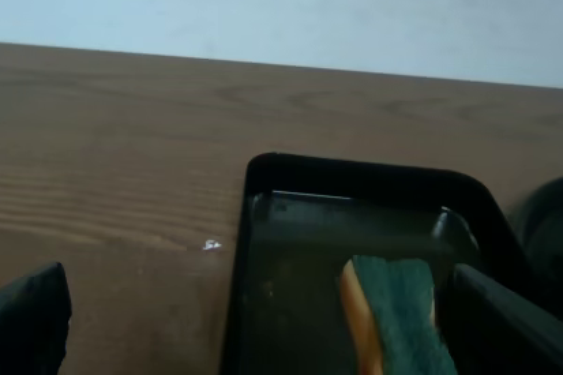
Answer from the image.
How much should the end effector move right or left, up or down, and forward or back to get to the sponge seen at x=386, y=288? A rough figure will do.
78 mm right, 126 mm down, 122 mm forward.
